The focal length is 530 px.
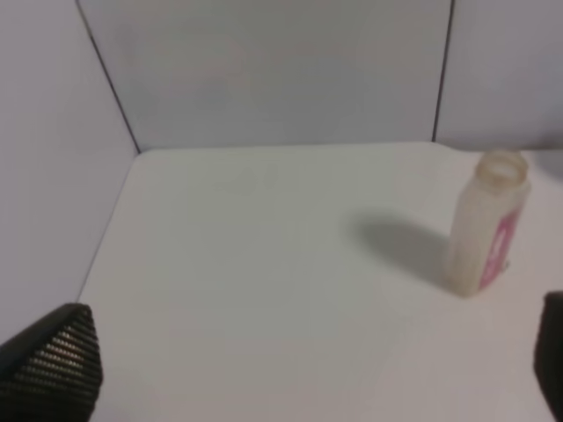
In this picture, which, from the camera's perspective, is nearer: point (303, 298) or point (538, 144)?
point (303, 298)

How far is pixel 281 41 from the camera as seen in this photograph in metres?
0.615

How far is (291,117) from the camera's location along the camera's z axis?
69.4 centimetres

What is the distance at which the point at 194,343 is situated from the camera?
506 millimetres

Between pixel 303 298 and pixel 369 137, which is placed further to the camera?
pixel 369 137

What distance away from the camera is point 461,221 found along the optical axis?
45.9cm

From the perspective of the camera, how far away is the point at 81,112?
59.9 cm

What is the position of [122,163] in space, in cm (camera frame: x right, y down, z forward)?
(-20.8, -5.7, 70.5)

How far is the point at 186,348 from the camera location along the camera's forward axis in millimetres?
502

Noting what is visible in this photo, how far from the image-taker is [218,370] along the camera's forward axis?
0.481 meters

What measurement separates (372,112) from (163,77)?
0.871ft

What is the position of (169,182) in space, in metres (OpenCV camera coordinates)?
(-0.146, -0.033, 0.702)

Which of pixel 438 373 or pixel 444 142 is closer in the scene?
pixel 438 373

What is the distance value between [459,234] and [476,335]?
0.097 meters

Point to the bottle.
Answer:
(488, 229)

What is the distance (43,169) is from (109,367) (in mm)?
199

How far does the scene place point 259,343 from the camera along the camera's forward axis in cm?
49.9

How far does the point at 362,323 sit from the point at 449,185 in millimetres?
230
